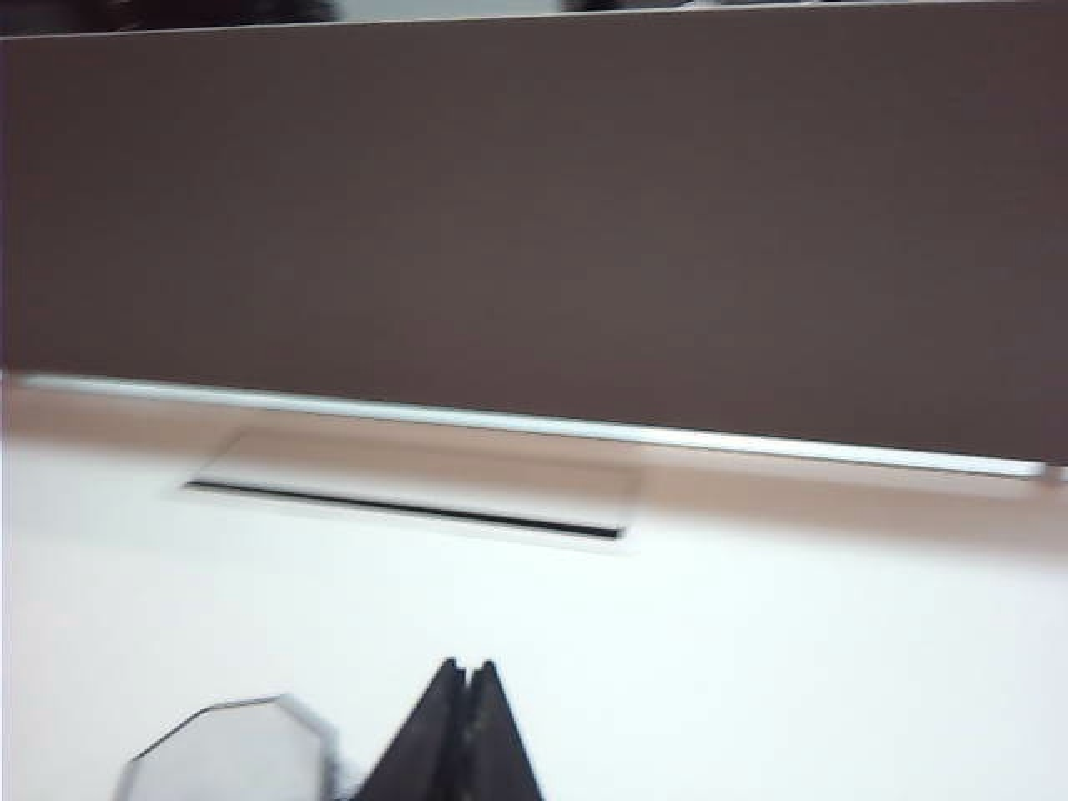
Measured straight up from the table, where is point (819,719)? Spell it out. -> Zero millimetres
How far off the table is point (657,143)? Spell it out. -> Two hundred sixty millimetres
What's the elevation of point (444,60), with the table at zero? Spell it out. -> Three hundred sixteen millimetres
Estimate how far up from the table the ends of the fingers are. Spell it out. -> Two hundred seventy-five millimetres
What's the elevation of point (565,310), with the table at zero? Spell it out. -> One hundred thirty millimetres
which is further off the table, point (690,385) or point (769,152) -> Point (769,152)
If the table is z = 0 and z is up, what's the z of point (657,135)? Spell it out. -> Two hundred sixty-five millimetres
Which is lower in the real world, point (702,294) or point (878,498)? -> Point (878,498)
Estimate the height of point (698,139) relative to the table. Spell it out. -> Two hundred sixty-three millimetres
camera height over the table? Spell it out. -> Three hundred fifty-two millimetres
